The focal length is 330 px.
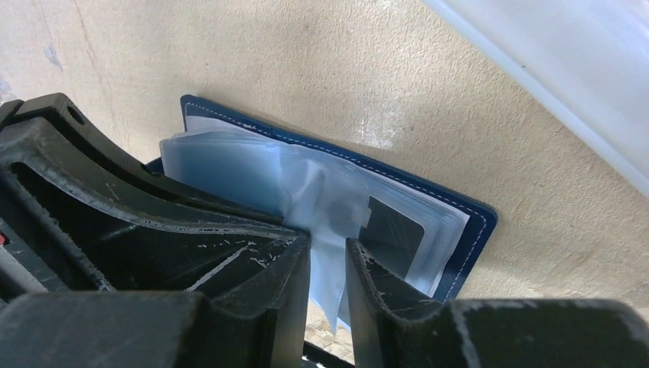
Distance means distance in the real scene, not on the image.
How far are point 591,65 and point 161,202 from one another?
130 millimetres

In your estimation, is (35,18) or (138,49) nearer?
(138,49)

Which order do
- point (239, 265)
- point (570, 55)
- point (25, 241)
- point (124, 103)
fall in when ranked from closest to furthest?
point (570, 55) < point (25, 241) < point (239, 265) < point (124, 103)

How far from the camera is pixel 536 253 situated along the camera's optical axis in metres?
0.125

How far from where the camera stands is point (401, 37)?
11.3 cm

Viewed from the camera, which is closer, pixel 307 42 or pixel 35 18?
pixel 307 42

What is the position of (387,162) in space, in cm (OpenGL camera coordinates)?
(2.4, 1.1, -13.8)

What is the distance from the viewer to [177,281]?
5.27 inches

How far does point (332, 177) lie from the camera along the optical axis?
150 mm

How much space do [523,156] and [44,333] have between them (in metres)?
0.125

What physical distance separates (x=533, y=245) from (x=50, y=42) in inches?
11.97

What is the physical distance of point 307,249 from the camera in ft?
0.436

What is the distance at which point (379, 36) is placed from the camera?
117mm

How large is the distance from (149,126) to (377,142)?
0.153 m

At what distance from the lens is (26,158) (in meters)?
0.082

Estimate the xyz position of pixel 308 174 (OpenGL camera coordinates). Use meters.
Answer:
(-0.010, 0.007, -0.153)

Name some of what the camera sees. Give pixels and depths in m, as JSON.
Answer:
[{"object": "card holder", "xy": [467, 245], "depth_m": 0.134}, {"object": "sleeve", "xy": [329, 208], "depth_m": 0.156}, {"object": "dark card", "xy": [393, 234], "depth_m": 0.147}]

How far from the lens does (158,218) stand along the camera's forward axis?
0.373 feet
